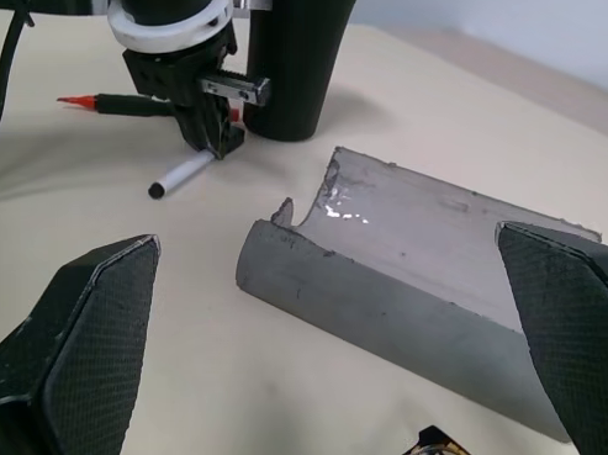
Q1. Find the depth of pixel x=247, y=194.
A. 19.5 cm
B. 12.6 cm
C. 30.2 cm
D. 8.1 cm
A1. C

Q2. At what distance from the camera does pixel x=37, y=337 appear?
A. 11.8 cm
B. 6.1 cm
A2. B

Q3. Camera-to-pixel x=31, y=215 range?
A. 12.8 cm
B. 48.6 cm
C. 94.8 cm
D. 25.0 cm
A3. D

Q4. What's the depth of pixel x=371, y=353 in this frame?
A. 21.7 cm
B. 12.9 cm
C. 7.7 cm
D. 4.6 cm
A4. A

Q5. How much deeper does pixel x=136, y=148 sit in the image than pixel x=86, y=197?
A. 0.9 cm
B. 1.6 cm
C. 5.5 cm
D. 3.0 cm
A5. C

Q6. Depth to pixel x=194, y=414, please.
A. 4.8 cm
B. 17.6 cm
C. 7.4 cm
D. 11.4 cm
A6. B

